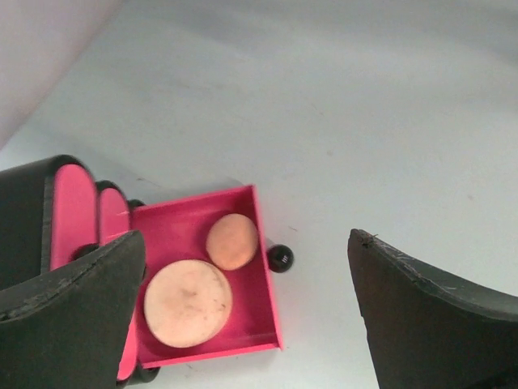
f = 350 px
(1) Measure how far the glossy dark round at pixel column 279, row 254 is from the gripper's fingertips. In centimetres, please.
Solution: 22.2
